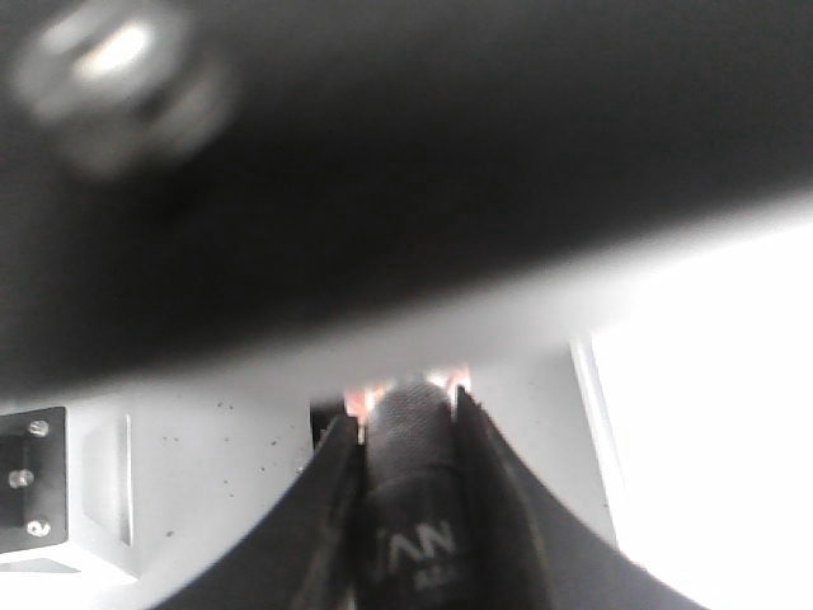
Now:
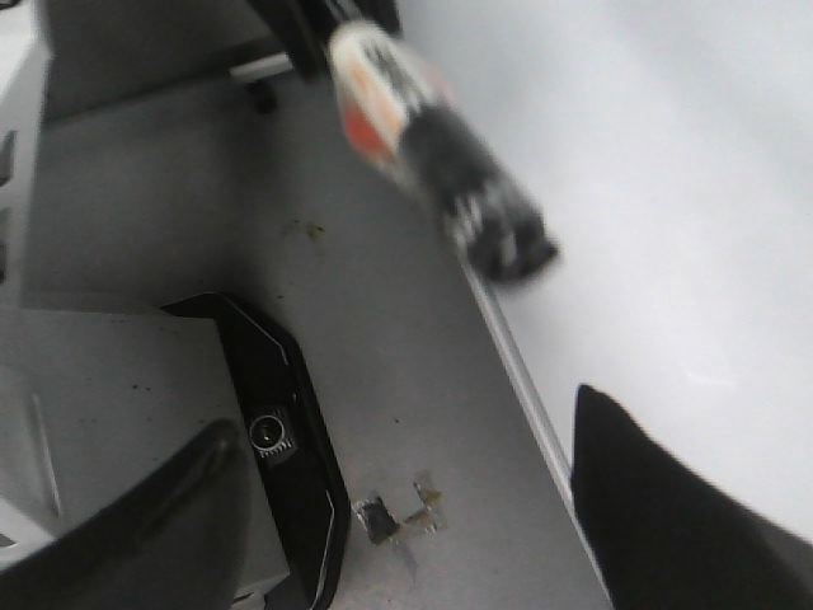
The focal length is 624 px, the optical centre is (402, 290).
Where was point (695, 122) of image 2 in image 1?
out of view
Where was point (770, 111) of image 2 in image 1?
out of view
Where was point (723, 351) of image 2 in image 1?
out of view
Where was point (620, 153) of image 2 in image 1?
[803, 332]
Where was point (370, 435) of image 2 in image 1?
hidden
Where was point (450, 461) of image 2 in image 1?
hidden
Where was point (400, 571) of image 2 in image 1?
out of view
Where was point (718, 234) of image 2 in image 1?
out of view
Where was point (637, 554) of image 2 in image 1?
on the gripper
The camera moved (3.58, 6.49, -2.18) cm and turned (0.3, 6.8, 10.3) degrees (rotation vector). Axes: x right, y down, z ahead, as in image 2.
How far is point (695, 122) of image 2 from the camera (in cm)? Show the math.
Same point in image 1: out of view, so can't triangulate
Estimated depth: about 30.9 cm
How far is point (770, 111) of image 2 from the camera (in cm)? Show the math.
Same point in image 1: out of view, so can't triangulate
Estimated depth: about 28.2 cm
